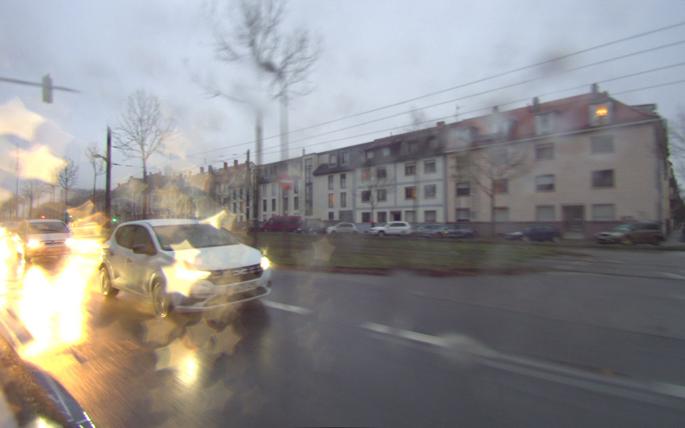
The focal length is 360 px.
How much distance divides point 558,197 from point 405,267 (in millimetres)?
31831

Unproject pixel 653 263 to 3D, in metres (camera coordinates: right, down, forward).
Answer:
(9.64, 1.49, 10.84)

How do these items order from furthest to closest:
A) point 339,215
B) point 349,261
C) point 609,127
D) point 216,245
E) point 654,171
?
point 339,215 → point 609,127 → point 654,171 → point 349,261 → point 216,245

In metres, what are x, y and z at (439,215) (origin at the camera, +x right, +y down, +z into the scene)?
(12.29, 0.34, 42.86)

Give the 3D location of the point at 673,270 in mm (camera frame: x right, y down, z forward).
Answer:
(8518, 1431, 9025)

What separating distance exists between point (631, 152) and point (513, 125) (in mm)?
29884

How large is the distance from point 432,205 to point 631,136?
19.6 m

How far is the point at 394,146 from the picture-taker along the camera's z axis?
4984cm

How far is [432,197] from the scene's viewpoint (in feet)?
143

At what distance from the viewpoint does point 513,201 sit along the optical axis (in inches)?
1458

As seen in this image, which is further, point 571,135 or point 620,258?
point 571,135

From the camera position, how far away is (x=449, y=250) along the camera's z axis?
52.7ft

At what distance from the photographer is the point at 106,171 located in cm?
3176

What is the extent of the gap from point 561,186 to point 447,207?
38.6 ft

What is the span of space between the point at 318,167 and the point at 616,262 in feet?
31.9

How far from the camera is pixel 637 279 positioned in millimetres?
7867

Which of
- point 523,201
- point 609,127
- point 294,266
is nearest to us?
point 294,266

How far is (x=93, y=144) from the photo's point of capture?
104ft

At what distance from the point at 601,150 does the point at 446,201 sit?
1572cm

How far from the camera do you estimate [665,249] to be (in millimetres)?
19889

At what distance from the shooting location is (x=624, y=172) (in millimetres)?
30702

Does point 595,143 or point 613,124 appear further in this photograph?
point 595,143
